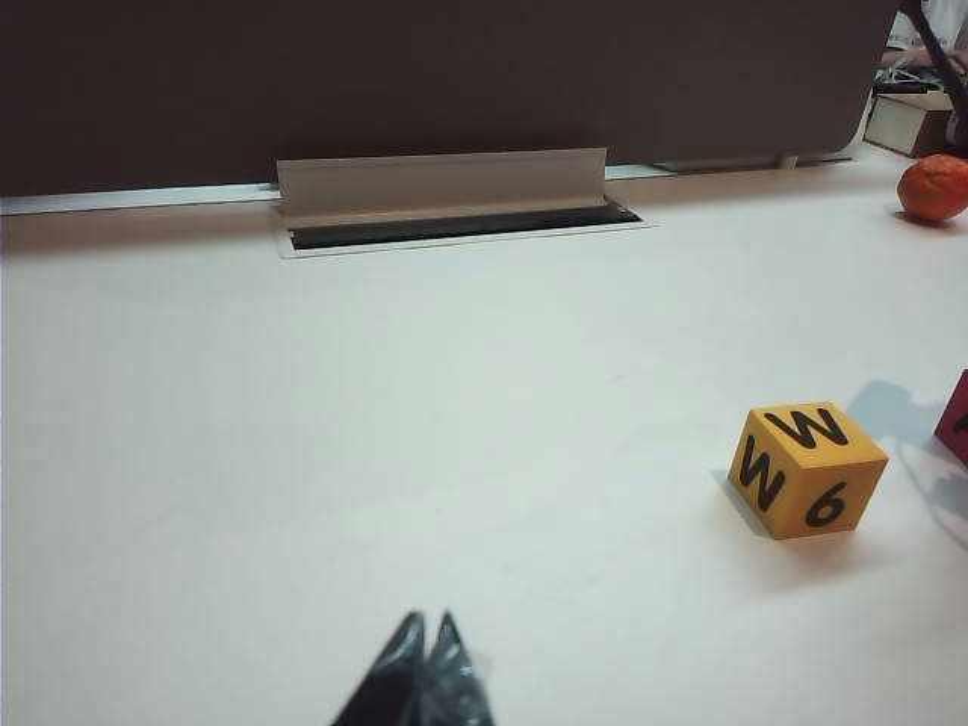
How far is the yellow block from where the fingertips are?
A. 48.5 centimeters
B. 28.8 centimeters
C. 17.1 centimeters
B

